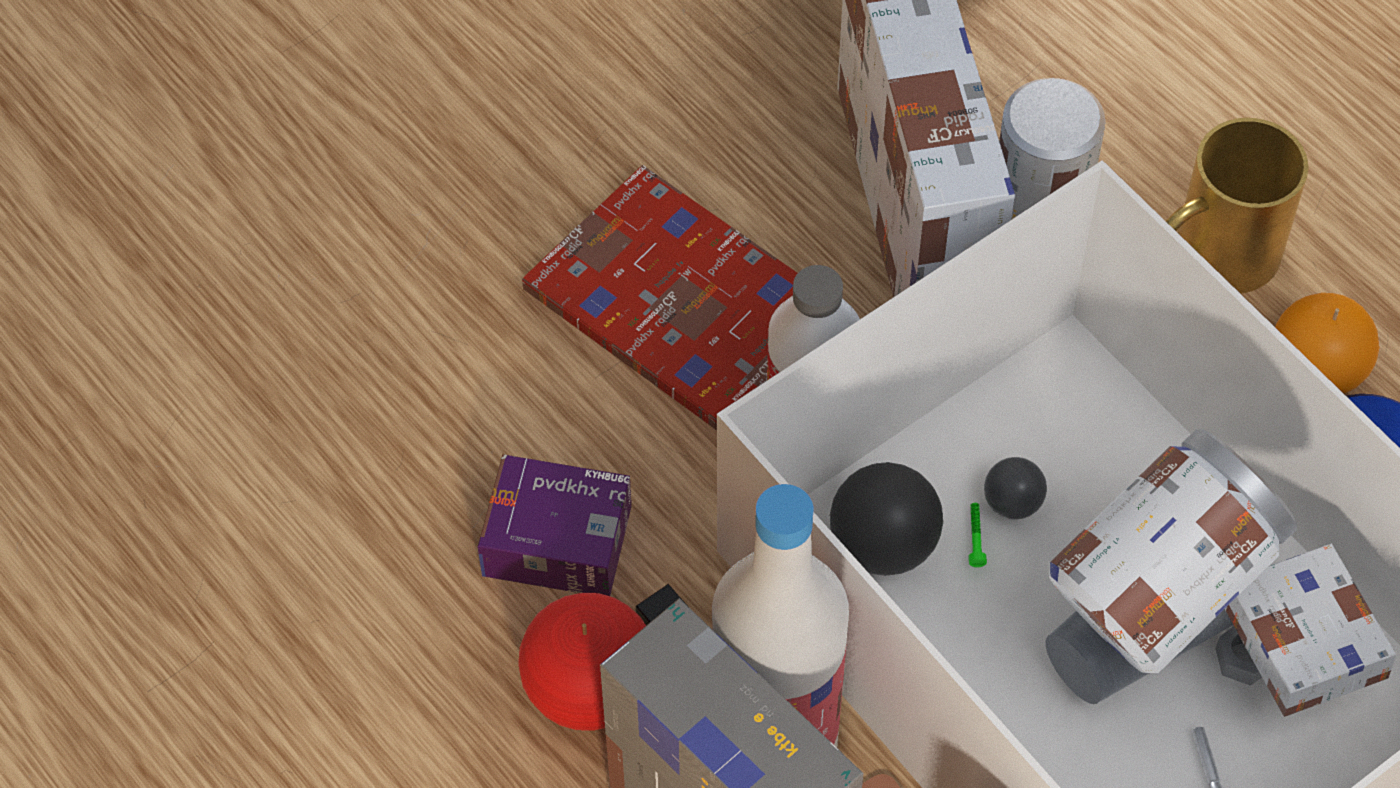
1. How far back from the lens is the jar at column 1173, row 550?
Somewhere near 1.61 m.
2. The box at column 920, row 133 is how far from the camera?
I'd estimate 1.76 m.
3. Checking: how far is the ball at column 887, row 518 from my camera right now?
It's roughly 1.73 m from the lens.
